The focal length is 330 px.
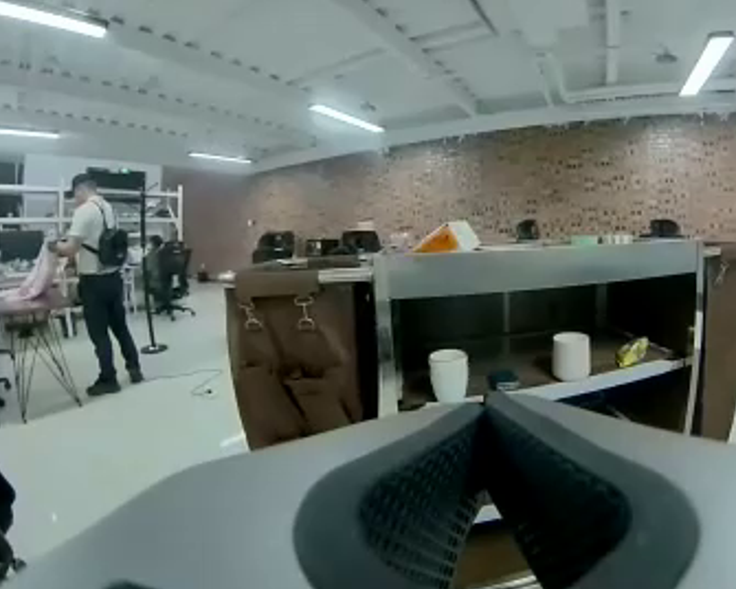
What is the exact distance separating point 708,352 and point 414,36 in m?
3.158

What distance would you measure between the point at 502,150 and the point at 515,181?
1.489 ft

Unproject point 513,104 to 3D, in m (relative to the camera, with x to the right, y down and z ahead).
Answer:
(1.727, -2.425, 3.485)

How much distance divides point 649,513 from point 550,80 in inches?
141.78

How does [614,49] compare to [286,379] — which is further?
[614,49]

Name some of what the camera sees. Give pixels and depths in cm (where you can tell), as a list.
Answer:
- person [102,289]
- brick wall [563,176]: 332.9 cm

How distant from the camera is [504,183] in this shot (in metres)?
3.771

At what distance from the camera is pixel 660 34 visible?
5.172 ft

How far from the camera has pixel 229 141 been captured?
4.874 m

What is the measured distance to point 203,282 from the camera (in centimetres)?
543.1

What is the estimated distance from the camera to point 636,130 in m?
2.697

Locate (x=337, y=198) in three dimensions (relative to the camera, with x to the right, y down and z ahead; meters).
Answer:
(-0.519, -1.472, 5.196)

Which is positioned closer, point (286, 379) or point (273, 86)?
point (286, 379)

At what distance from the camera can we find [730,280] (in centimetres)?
53.2

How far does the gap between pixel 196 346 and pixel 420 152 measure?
357.0 cm

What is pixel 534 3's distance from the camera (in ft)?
4.565

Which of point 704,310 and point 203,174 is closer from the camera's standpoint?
point 704,310

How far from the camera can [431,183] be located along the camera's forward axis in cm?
433.5
